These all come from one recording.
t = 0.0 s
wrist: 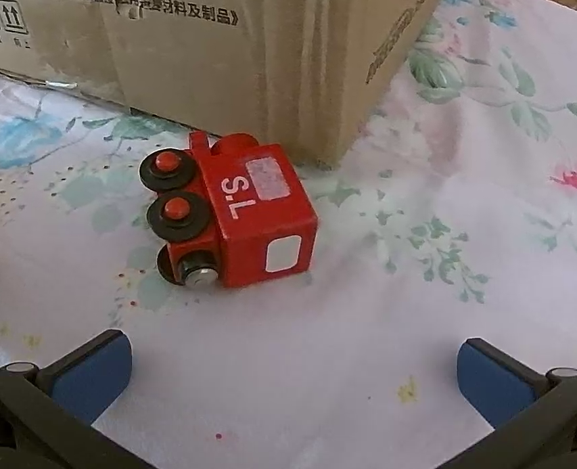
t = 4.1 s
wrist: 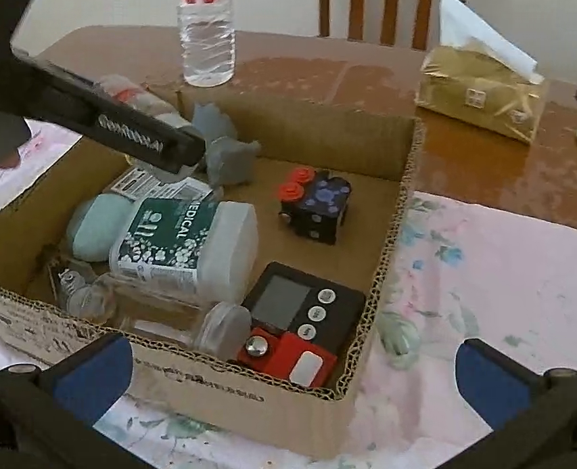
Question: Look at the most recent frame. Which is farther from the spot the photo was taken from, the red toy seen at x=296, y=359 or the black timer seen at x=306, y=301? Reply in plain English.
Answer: Looks like the black timer.

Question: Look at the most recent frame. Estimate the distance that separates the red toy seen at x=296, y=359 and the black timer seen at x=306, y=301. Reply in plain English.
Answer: Looks like 71 millimetres.

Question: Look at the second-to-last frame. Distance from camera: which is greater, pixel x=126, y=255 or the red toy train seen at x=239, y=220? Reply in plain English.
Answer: It's pixel x=126, y=255.

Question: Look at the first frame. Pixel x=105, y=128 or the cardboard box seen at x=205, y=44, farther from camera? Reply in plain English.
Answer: Pixel x=105, y=128 is further.

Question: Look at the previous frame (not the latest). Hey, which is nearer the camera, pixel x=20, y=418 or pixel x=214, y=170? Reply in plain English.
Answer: Should be pixel x=20, y=418.

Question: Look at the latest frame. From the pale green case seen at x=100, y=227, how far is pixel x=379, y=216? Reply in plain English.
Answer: Looks like 209 millimetres.

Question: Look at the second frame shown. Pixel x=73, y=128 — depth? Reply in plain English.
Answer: Estimated at 208 millimetres.

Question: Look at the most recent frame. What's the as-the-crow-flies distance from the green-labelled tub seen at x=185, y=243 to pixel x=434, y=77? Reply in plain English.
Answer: Best guess: 330 millimetres.

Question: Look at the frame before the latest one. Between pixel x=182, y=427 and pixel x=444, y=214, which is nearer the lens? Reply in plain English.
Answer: Pretty sure it's pixel x=182, y=427.

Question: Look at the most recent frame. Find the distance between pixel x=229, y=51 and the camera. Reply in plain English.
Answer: Around 557 millimetres.

